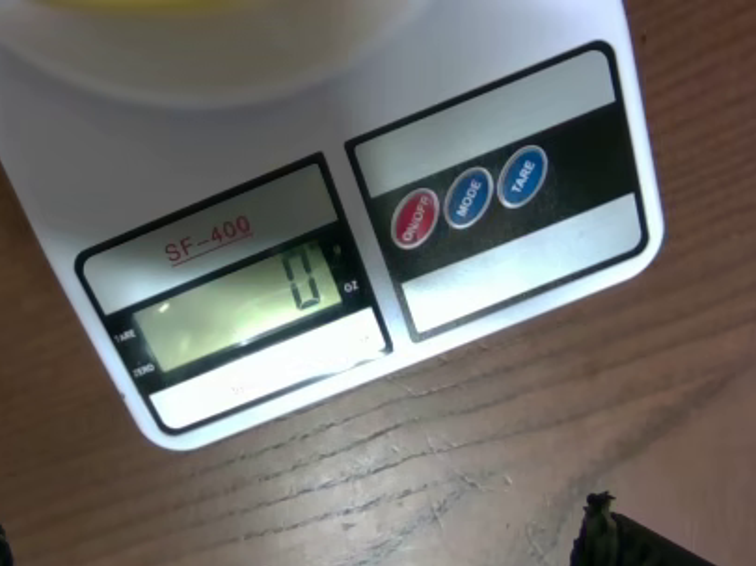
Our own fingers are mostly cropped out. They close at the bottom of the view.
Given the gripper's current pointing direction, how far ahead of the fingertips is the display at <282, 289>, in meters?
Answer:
0.076 m
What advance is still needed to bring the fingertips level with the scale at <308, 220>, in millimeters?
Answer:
78 mm
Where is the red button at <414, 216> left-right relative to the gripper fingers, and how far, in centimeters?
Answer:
right by 3.1 cm
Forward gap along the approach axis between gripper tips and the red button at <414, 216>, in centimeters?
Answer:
8.0 cm
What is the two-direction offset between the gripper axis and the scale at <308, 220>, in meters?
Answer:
right by 0.005 m, up by 0.031 m
